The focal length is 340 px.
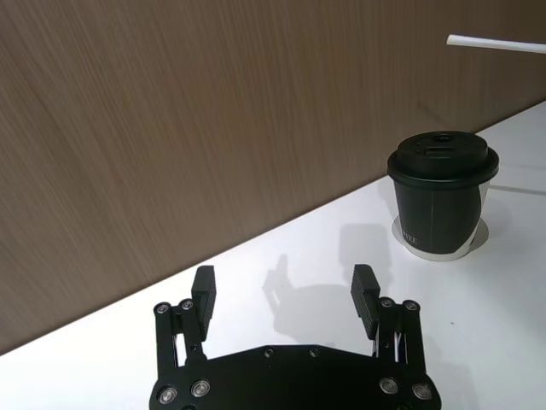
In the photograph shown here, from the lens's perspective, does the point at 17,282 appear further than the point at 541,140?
No

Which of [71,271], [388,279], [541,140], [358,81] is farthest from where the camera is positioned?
[541,140]

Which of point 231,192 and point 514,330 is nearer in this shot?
point 514,330

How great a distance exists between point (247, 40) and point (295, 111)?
9.4 cm

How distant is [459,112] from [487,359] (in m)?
0.410

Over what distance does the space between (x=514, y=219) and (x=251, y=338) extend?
29.6 centimetres

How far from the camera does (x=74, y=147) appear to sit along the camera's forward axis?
301 millimetres

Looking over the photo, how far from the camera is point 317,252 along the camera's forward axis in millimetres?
371

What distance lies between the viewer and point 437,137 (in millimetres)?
307

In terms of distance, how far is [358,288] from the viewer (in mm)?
172

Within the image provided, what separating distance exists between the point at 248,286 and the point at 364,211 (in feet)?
0.576

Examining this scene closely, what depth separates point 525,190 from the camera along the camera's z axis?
389mm

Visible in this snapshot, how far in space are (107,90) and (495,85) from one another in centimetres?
56.7

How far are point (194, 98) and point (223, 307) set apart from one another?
0.208 meters

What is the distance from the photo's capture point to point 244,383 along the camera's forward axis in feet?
0.408

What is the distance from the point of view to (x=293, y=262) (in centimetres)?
36.5

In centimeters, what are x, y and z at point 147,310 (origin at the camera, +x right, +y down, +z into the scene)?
(-13.1, 10.8, 34.9)

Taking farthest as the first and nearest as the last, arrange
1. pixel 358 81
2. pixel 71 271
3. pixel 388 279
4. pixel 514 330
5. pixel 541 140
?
pixel 541 140
pixel 358 81
pixel 71 271
pixel 388 279
pixel 514 330

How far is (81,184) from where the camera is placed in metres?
0.316

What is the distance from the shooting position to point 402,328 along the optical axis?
5.83 inches

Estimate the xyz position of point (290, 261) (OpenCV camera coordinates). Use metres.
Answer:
(0.020, 0.060, 0.368)

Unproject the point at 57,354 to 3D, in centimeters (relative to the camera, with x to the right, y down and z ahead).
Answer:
(-20.8, 14.3, 32.1)

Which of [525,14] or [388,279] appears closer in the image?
[388,279]
